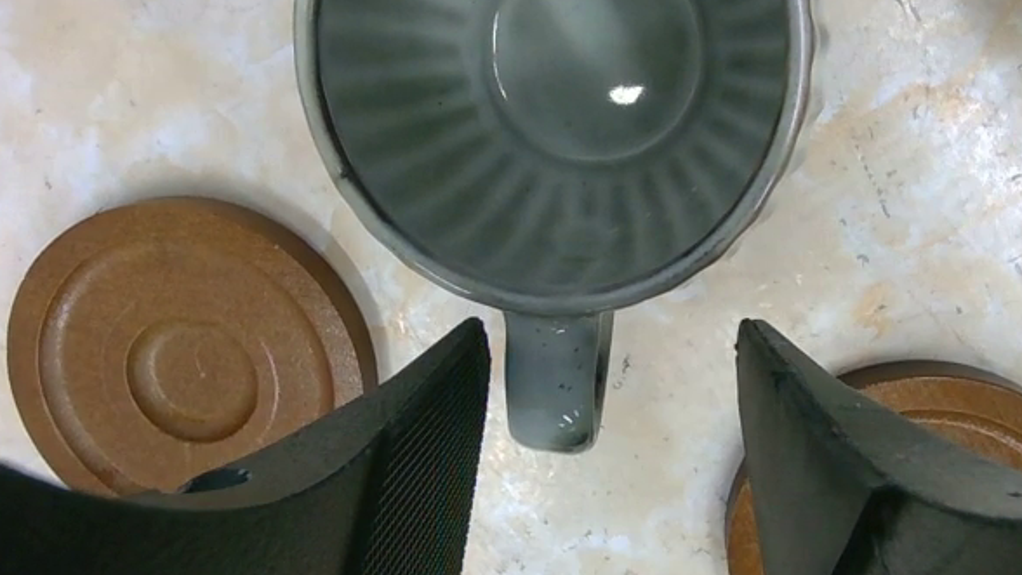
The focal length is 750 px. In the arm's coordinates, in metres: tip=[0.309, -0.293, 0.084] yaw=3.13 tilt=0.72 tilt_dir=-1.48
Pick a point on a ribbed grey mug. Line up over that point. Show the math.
Ribbed grey mug: at (558, 51)
Where the gripper would land: (612, 338)
Offset right in the picture ≈ -0.018 m
Offset up in the picture ≈ 0.060 m
Picture right, in the arm's axes = (cos(yaw), sin(yaw)) = (cos(3.13), sin(3.13)) = (-1.000, 0.012)
Picture up, in the arm's axes = (-sin(yaw), cos(yaw)) = (-0.012, -1.000)
Move = offset right × picture right + offset up × picture up = -0.018 × (-1.000, 0.012) + 0.060 × (-0.012, -1.000) = (0.017, -0.060) m
Goal = tip + move = (0.309, -0.293) + (0.017, -0.060) = (0.326, -0.353) m
Distance to move = √(0.017² + (-0.060)²) = 0.062 m
Lined up before the move (within 0.02 m)? 0.062 ≥ 0.02, so no
